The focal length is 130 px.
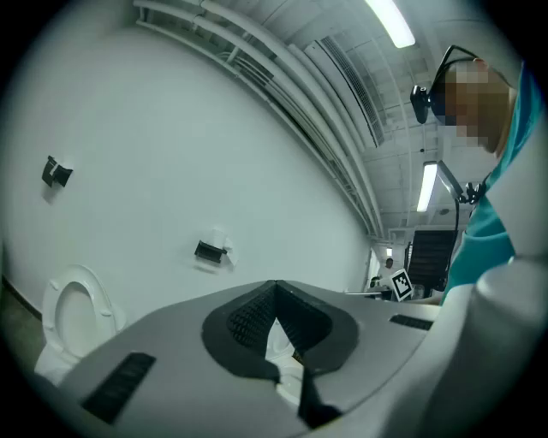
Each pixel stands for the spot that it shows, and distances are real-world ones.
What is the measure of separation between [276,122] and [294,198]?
0.860m

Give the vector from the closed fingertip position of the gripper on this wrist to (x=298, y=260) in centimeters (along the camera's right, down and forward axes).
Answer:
(25.4, 40.7, 123.6)

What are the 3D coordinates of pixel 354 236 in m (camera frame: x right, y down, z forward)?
(1.906, 0.437, 2.750)

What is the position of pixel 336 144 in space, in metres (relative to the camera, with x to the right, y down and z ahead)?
(0.743, -0.892, 1.343)

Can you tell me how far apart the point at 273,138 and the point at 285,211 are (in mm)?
758

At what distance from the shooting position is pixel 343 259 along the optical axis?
2.256m

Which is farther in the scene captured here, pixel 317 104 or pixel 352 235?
pixel 352 235

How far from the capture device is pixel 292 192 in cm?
132.2

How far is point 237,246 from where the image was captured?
2.976 ft

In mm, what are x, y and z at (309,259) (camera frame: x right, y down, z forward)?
(426, 502, 1488)

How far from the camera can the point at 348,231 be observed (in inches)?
96.91

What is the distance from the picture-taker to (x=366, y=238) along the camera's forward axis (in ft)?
12.043

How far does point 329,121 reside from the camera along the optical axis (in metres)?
1.178

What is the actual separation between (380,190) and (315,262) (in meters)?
1.857

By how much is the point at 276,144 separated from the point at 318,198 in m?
0.872

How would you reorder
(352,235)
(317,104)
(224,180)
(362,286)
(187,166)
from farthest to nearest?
(362,286), (352,235), (317,104), (224,180), (187,166)

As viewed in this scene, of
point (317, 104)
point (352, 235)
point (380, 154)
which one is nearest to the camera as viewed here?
point (317, 104)

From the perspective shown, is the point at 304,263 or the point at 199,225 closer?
the point at 199,225

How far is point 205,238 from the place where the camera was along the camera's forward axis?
76.4cm

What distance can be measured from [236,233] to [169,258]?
0.467 metres

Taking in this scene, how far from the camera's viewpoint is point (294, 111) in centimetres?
121.6

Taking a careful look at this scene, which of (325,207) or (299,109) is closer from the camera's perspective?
(299,109)

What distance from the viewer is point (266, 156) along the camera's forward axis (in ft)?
3.659

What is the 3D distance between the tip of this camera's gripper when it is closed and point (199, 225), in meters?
0.790

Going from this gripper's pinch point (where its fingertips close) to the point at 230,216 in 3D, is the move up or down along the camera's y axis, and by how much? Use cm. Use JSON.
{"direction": "up", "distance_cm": 6.2}

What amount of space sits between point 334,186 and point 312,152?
28.91 inches

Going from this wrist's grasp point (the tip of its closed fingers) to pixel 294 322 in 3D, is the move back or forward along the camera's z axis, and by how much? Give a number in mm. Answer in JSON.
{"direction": "back", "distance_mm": 31}
